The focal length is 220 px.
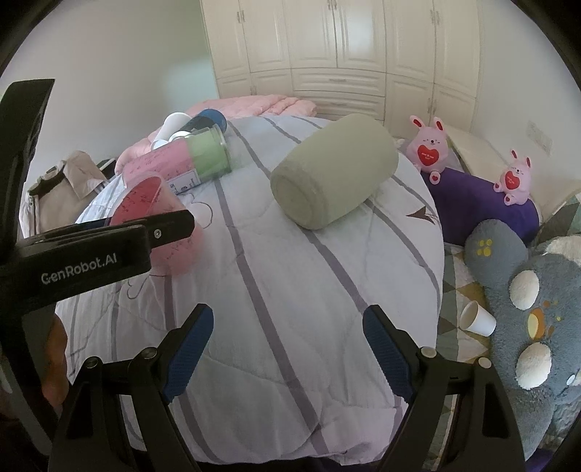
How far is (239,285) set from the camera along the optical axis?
15.8 cm

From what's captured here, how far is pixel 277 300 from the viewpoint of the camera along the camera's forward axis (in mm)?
146

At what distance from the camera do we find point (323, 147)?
15.9cm

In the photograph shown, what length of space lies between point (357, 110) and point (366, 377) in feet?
6.471

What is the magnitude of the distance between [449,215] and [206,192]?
0.580 metres

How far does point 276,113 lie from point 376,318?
131.3 cm

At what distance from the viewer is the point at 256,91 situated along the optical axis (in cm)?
170.6

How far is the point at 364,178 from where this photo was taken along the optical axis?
0.160 m

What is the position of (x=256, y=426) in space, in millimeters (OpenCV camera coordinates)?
(-16, 98, 94)

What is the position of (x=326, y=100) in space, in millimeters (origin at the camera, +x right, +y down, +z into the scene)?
(348, -1262, 1579)

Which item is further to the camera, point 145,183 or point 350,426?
point 145,183

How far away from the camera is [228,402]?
0.341ft

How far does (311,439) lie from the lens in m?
0.089

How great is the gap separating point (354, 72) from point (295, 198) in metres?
1.860

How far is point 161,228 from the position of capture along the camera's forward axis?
112 mm

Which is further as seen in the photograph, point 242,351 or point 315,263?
point 315,263

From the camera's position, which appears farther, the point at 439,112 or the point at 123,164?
the point at 439,112
